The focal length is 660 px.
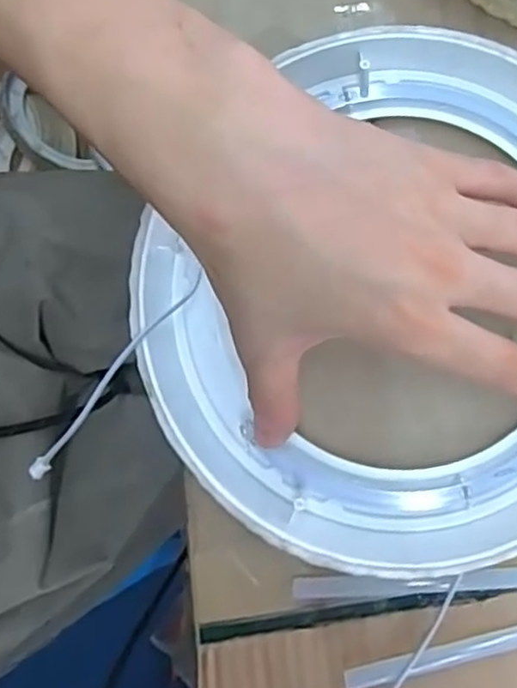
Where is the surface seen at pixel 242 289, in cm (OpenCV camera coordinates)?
(-0.4, -1.9, 21.4)

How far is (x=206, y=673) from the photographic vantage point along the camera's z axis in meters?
0.303

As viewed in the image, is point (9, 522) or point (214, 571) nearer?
point (214, 571)

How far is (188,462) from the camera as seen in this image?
27.5 cm

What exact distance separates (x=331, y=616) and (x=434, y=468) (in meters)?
0.073

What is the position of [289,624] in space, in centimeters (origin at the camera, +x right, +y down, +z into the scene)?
(1.6, 10.9, 30.3)

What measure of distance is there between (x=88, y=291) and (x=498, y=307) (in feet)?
0.823

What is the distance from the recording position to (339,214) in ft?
0.648

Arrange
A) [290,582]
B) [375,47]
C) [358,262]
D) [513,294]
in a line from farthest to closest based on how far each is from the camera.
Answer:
[290,582] → [375,47] → [513,294] → [358,262]

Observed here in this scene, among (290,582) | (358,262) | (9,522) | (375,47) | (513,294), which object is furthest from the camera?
(9,522)

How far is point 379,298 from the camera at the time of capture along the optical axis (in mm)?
215

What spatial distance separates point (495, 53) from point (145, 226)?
165mm

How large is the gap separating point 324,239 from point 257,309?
0.117 feet

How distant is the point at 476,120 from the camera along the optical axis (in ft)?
0.911

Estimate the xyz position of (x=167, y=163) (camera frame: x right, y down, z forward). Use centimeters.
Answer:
(-2.5, -5.1, 18.3)

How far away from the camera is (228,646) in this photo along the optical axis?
1.001 ft

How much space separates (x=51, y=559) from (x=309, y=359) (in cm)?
19.0

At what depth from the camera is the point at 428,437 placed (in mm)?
293

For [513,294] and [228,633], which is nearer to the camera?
[513,294]

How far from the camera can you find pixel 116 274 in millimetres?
395

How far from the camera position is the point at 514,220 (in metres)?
0.237

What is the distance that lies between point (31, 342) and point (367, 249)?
26.0 centimetres

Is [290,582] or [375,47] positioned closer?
[375,47]
